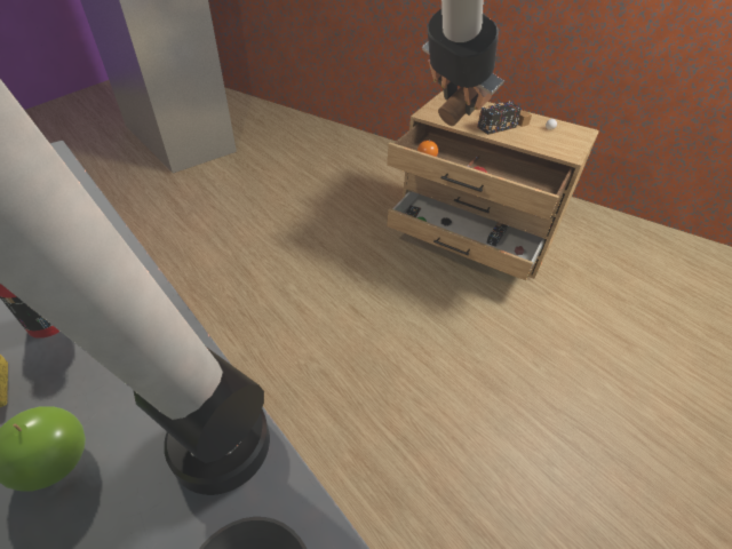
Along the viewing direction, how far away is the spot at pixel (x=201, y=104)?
About 2.3m.
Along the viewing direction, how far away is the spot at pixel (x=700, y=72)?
About 1.8m.
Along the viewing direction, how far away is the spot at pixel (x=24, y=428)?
About 0.4m.
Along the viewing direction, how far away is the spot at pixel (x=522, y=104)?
About 2.2m.
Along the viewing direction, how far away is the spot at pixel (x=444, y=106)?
About 0.6m.
